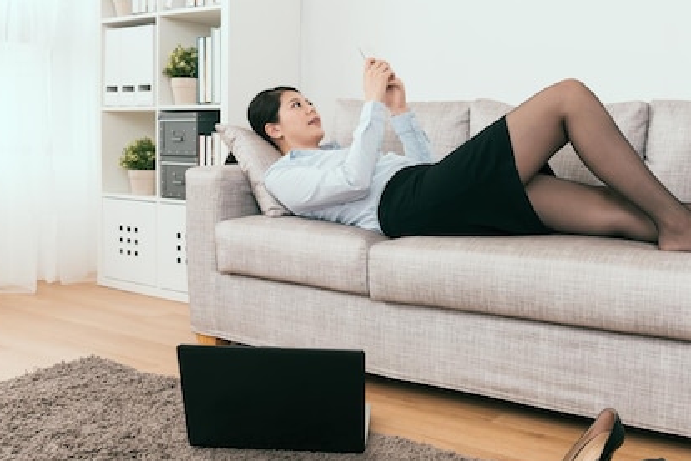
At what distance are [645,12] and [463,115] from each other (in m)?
0.74

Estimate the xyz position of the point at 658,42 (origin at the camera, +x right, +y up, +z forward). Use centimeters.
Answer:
(107, 64, 269)

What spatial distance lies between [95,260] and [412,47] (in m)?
1.86

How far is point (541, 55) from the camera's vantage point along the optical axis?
2.94 metres

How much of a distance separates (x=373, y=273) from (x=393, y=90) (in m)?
0.65

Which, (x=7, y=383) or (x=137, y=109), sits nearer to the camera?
(x=7, y=383)

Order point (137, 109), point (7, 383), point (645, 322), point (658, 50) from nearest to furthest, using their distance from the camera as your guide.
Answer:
point (645, 322), point (7, 383), point (658, 50), point (137, 109)

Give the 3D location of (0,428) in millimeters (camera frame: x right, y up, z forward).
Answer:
(-745, -429, 1807)

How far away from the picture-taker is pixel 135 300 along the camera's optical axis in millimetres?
3422

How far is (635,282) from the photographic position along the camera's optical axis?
1693mm

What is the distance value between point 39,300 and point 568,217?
2.27 meters

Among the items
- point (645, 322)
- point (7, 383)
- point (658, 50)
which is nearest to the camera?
point (645, 322)

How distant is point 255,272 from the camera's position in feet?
7.83

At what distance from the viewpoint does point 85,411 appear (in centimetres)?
191

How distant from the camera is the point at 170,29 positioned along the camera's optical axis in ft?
11.7

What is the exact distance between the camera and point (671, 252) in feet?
5.87

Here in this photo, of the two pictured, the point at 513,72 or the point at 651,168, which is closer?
the point at 651,168

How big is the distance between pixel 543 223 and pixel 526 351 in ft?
1.27

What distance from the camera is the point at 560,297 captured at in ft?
5.87

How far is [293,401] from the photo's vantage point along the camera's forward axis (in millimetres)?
1638

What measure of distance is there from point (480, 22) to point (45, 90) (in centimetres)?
194

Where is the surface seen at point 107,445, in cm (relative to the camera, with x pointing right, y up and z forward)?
(-49, -44, 171)

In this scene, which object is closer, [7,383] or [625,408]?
[625,408]
